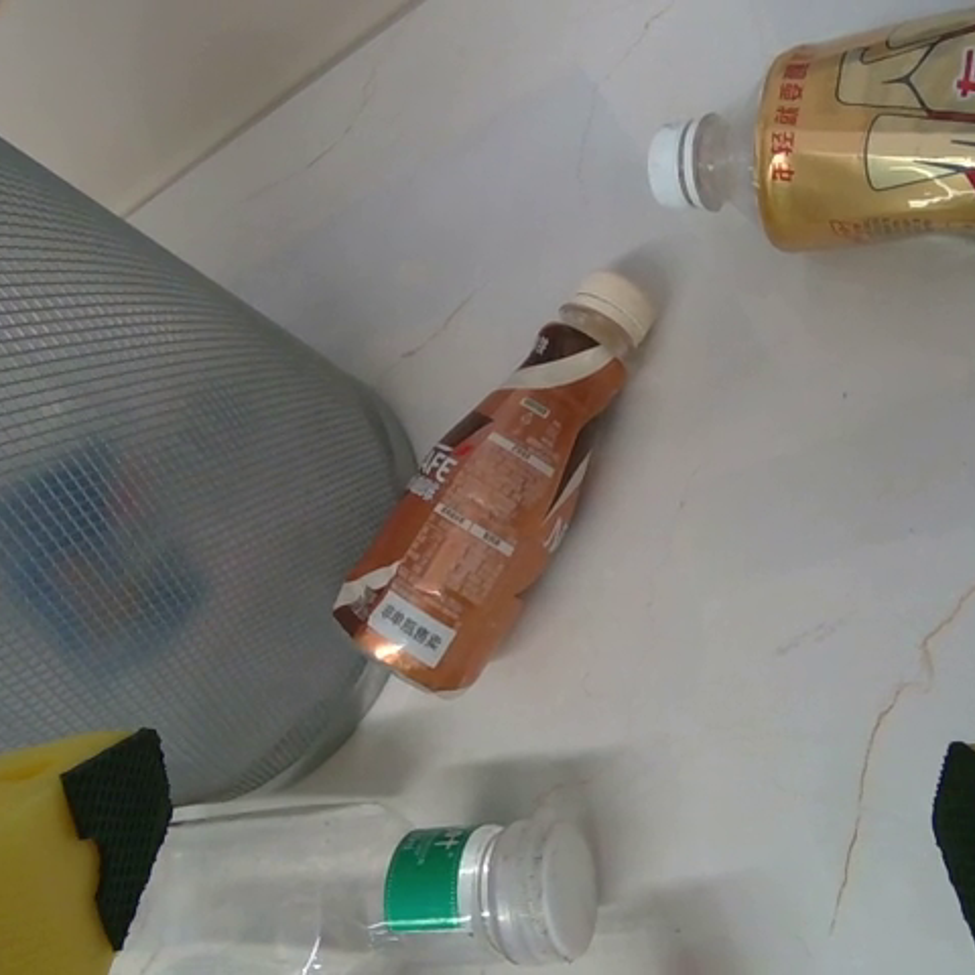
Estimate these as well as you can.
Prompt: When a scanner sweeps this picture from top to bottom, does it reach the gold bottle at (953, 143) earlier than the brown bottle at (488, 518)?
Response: yes

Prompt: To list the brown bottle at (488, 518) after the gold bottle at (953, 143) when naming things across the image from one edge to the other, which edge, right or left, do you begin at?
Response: right

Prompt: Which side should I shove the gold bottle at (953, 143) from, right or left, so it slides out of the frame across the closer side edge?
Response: left

